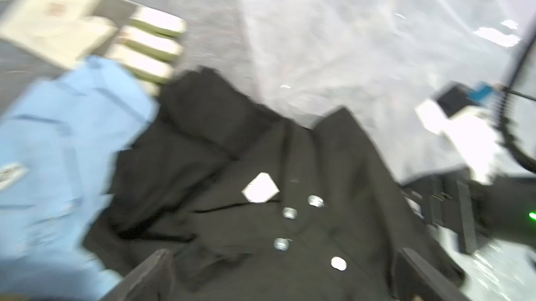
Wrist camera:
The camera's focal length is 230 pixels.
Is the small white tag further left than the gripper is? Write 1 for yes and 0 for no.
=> 1
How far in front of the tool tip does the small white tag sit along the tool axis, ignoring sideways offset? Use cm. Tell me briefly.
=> 15.6cm ahead.
